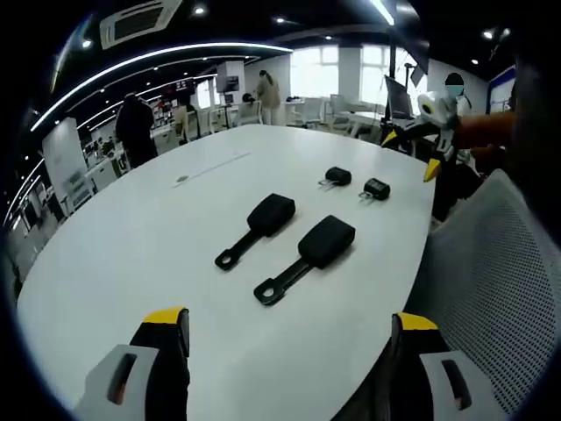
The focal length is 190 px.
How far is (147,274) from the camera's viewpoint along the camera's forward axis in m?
0.216

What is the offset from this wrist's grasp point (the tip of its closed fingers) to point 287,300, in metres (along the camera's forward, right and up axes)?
(0.084, -0.007, -0.027)

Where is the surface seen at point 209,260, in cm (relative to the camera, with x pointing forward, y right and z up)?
(24.1, -11.4, -5.1)

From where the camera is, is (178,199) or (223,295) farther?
(178,199)

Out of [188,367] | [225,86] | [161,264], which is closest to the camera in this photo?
[188,367]

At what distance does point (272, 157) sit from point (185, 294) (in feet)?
1.363

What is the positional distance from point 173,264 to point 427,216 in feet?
1.507

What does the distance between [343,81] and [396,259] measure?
4275 millimetres

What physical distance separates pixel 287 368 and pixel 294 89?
484.8 cm

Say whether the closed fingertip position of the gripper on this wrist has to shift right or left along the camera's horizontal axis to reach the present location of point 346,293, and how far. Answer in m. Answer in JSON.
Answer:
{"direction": "right", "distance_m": 0.063}

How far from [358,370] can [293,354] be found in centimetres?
6.9

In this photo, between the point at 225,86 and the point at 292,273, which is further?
the point at 225,86

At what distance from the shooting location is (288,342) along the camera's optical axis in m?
0.163

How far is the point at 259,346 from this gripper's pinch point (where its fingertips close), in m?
0.086

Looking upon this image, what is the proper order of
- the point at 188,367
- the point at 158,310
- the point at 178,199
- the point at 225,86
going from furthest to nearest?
1. the point at 225,86
2. the point at 178,199
3. the point at 158,310
4. the point at 188,367

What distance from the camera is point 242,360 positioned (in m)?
0.147

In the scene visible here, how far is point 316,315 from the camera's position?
0.185 metres

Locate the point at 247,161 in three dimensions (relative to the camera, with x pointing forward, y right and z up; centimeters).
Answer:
(48.2, -11.8, 17.3)

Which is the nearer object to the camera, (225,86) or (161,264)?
(161,264)

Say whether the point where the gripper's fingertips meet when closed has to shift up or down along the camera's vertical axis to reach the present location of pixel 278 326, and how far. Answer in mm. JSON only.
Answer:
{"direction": "down", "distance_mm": 49}

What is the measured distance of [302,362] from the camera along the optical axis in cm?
14.6

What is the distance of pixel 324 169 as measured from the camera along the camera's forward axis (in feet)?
1.421

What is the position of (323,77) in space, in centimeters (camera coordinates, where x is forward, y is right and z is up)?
(317.1, 72.6, 328.8)

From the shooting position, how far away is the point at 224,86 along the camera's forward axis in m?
2.361

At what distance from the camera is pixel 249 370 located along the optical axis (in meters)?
0.139

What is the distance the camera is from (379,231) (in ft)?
0.908

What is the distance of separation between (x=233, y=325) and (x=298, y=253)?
0.410 ft
